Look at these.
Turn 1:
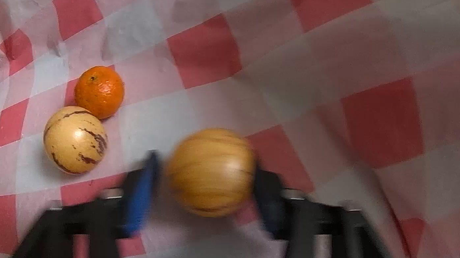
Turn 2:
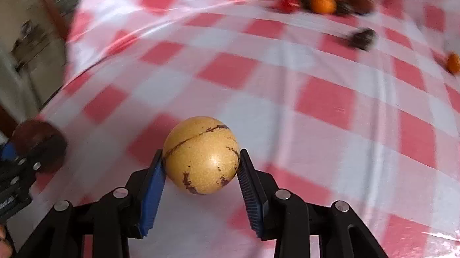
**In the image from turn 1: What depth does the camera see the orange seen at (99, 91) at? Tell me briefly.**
Looking through the camera, the orange seen at (99, 91) is about 13.0 centimeters away.

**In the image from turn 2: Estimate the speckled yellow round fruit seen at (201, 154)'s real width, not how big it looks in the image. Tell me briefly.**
Measured across, the speckled yellow round fruit seen at (201, 154) comes to 4.0 centimeters.

